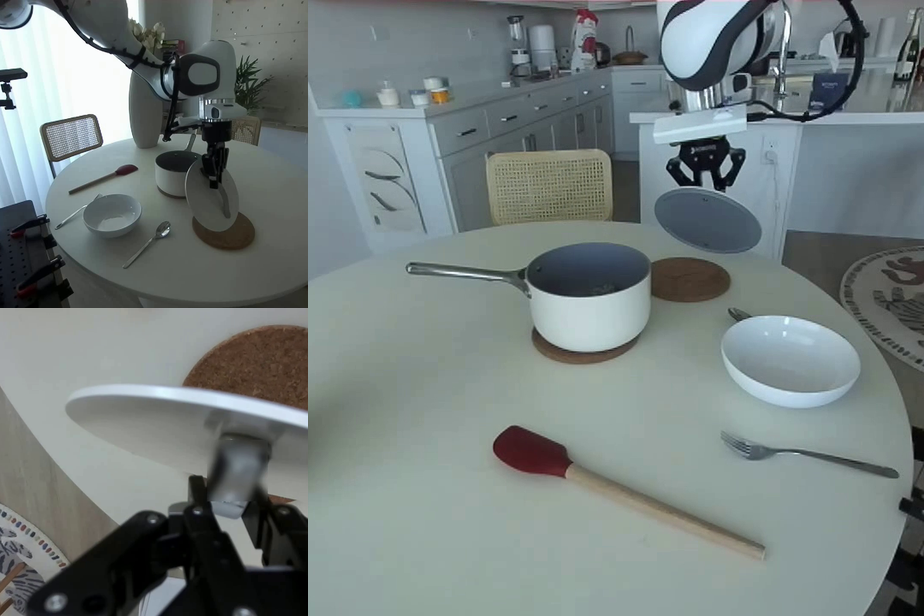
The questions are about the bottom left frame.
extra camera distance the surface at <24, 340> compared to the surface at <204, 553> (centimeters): 23
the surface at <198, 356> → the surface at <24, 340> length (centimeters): 17
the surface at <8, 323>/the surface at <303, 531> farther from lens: surface at <8, 323>
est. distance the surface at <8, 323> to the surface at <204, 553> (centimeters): 32
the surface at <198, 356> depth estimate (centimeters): 29
